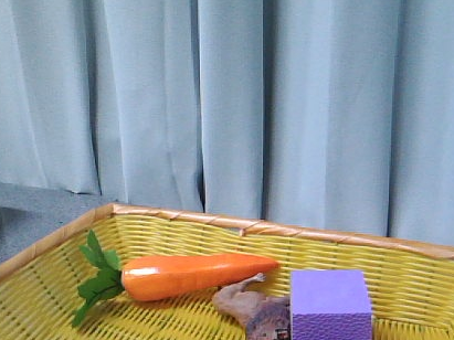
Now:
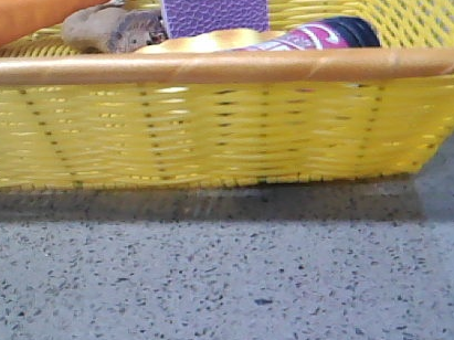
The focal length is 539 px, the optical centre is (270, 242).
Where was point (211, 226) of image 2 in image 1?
out of view
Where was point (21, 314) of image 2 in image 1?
out of view
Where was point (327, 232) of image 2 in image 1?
out of view
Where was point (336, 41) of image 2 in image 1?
out of view
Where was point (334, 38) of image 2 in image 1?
out of view
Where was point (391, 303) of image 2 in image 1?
out of view
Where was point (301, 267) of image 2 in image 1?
out of view
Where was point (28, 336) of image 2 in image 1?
out of view
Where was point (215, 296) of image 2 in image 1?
out of view
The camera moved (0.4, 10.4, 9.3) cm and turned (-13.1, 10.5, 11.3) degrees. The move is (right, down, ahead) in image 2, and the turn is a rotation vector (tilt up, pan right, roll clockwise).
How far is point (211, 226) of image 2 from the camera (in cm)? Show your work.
In image 1: out of view, so can't triangulate
Depth ≈ 23.0 cm
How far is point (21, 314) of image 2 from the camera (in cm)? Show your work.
In image 1: out of view, so can't triangulate
Depth ≈ 19.2 cm
